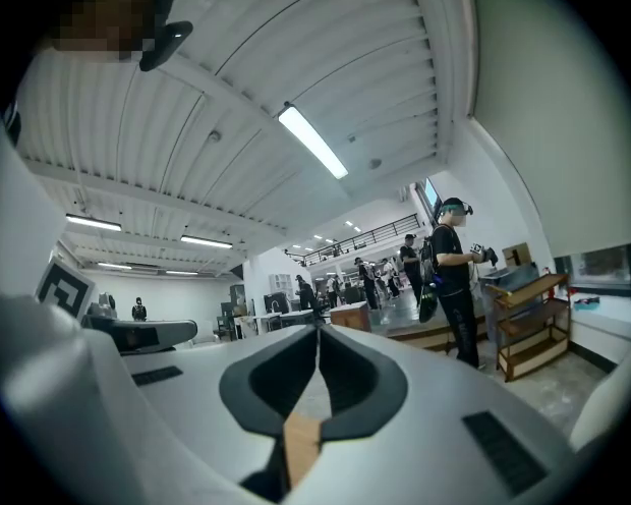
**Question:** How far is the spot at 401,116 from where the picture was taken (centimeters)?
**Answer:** I'd estimate 137.9 cm.

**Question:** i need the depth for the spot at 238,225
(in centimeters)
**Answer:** Roughly 287.6 cm from the viewpoint.

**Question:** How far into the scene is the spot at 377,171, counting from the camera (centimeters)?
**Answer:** 239.2 cm or so.

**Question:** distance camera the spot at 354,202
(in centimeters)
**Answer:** 290.3 cm or so.

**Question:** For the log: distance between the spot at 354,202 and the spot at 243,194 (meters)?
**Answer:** Roughly 2.044 m in a straight line.

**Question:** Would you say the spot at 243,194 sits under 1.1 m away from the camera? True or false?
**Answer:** false

